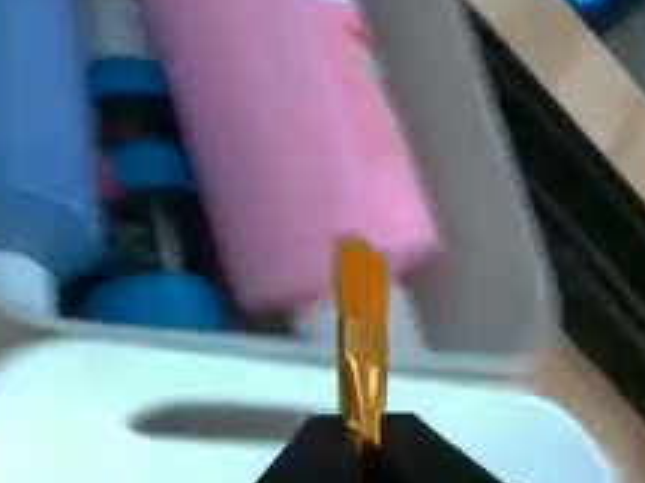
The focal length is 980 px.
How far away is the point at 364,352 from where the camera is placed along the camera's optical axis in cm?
11.1

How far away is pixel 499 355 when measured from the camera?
0.675 feet

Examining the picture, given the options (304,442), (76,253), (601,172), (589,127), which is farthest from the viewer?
(589,127)

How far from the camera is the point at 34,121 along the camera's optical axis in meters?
0.193

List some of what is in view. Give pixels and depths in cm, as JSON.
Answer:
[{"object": "pink bottle", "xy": [250, 25], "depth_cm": 22.3}, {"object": "bin", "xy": [460, 223], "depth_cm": 22.9}, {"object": "white tray", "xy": [238, 448], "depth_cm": 18.3}, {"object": "thin paintbrush", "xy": [355, 343], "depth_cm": 11.2}]

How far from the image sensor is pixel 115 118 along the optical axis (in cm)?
22.9

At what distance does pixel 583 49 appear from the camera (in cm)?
47.7

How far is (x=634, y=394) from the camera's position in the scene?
1.171 feet

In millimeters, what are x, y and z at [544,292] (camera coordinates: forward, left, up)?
(214, -48, -11)

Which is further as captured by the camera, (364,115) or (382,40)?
(382,40)

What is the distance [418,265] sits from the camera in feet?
0.745

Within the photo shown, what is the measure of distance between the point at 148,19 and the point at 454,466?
0.600ft

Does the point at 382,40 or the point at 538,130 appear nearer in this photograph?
the point at 382,40

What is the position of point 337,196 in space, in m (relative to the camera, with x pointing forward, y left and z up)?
(0.212, -0.003, 0.009)

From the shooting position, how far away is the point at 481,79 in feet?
0.795

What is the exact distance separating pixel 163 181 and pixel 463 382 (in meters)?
0.085

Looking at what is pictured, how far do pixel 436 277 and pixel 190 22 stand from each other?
8.3 cm

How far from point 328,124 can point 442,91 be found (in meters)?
0.042
